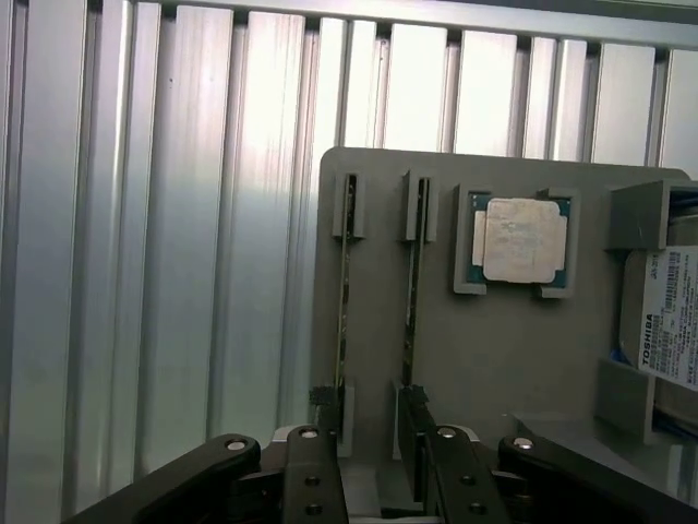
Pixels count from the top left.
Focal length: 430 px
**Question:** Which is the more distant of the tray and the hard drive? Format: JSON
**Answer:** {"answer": "tray"}

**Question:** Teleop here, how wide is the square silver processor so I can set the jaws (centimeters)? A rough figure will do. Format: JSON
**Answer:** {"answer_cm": 5}

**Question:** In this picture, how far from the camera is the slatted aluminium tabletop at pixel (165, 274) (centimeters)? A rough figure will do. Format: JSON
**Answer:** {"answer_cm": 24}

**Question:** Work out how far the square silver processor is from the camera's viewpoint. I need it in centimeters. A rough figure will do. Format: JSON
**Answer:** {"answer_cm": 22}

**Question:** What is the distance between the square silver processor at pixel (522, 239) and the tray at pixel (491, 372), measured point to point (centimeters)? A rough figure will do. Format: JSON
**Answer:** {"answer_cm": 7}

